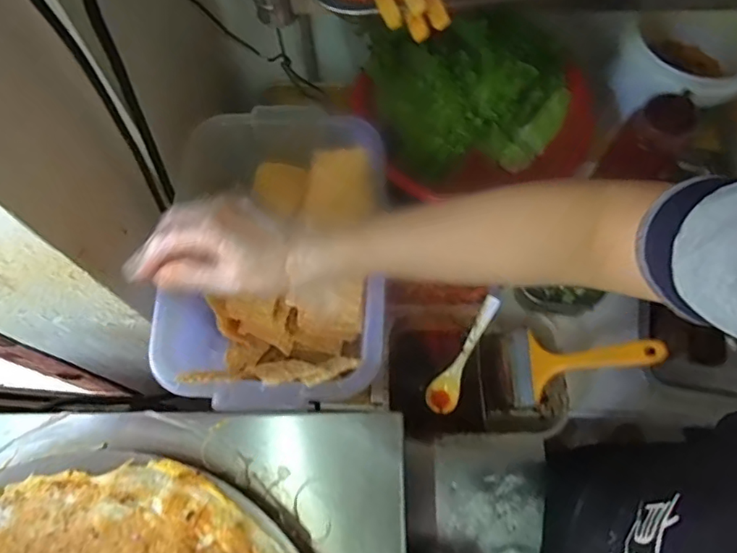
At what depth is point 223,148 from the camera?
60.6cm

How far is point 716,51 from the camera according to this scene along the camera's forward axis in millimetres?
722

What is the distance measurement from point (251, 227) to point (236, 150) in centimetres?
26.5

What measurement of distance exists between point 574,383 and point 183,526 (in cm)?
45.7

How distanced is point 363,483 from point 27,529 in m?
0.248

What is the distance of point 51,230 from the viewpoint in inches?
15.96

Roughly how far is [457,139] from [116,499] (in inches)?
21.39

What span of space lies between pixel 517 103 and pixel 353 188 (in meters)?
0.247

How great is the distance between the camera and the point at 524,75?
2.078 ft

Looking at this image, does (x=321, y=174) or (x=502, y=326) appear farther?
(x=502, y=326)

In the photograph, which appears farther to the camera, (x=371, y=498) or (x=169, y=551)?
(x=371, y=498)

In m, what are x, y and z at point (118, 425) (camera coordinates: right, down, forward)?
(-0.206, 0.123, 0.439)

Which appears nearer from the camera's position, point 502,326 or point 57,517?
point 57,517

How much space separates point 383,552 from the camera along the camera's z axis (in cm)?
40.8

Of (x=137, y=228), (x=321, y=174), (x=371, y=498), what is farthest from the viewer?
(x=321, y=174)

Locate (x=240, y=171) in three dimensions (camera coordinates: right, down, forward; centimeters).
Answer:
(-14.9, -12.3, 62.2)

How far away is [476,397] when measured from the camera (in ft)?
1.989

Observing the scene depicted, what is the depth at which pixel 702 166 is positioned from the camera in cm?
73.0

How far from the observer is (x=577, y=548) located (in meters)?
0.391

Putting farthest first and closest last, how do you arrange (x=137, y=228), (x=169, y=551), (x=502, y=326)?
(x=502, y=326)
(x=137, y=228)
(x=169, y=551)

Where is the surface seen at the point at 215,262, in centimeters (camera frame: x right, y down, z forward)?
(-11.1, -1.0, 38.7)

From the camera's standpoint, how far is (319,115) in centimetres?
59.6

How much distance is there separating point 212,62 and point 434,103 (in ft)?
1.109
